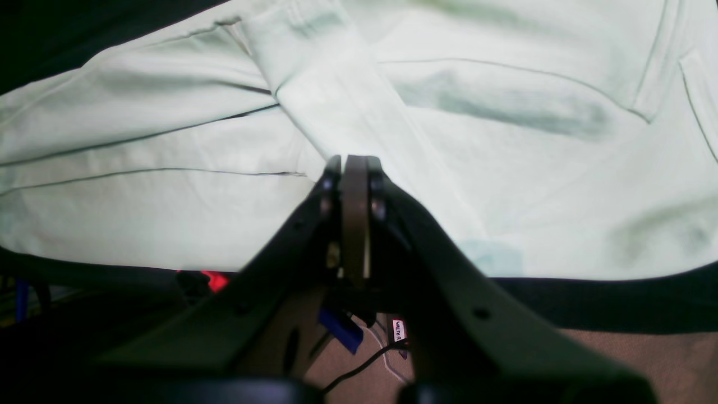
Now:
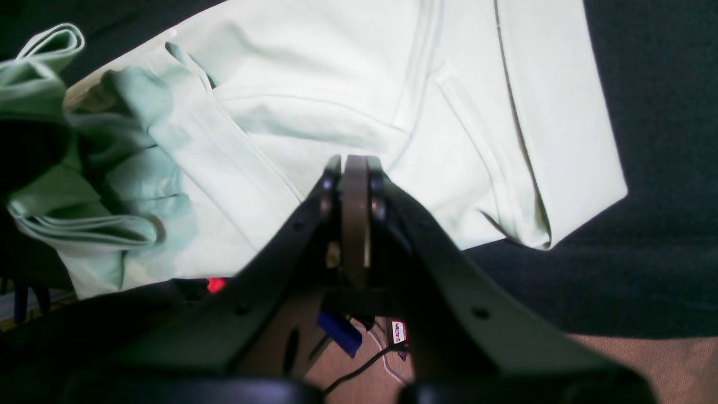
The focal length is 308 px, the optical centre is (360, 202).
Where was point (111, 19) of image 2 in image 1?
[109, 15]
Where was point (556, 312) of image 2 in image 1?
[557, 308]
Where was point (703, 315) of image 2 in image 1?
[706, 309]
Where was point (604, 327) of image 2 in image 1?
[607, 322]
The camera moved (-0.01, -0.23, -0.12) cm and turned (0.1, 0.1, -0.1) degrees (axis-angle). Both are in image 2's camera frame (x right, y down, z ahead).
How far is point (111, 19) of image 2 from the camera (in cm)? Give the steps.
Match in image 1: (109, 15)
Lens distortion: small
Without the rotation = (109, 15) rotated by (-0.1, -0.1, 0.1) degrees = (109, 15)
Disparity in y = 15 - 19 = -4 px, too small to triangulate
Depth by eye ≈ 25.8 cm
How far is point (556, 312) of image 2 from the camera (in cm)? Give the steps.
Match in image 1: (557, 308)
Lens distortion: small
Without the rotation = (557, 308) rotated by (-0.1, -0.1, 0.1) degrees = (556, 309)
Disparity in y = 309 - 312 = -3 px, too small to triangulate
Depth by eye ≈ 18.2 cm
